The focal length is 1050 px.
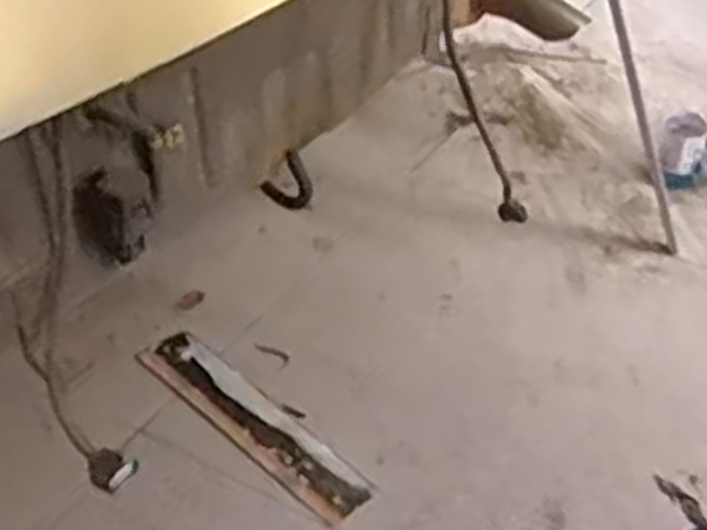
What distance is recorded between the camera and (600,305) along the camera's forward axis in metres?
1.251

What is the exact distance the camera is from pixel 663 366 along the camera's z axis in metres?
1.182

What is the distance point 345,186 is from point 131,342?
407 millimetres

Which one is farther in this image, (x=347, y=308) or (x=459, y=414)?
(x=347, y=308)

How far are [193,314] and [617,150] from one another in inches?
26.64

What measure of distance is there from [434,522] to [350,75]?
1.425ft

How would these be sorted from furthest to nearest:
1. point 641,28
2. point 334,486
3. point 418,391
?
point 641,28 → point 418,391 → point 334,486

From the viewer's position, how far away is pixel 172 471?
1.061m

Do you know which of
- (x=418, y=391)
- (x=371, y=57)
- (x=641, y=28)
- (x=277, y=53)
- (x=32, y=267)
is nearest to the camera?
(x=32, y=267)

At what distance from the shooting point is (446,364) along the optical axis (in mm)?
1185

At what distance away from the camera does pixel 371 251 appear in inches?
52.75

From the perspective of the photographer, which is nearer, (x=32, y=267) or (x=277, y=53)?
(x=32, y=267)

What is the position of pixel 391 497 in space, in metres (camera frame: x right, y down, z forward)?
(0.037, 0.228, 1.034)

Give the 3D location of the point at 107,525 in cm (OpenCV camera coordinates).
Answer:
(-23.3, 24.7, 100.4)

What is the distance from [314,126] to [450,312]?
438mm

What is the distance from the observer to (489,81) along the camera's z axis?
1.697m

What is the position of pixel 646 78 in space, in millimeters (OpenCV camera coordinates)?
(497, -317, 1764)

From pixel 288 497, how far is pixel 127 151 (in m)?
0.464

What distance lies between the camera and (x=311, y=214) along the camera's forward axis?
1.395 m

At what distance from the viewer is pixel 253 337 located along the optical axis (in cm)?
121.3

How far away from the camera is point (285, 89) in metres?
0.822

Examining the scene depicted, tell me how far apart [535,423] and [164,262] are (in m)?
0.513
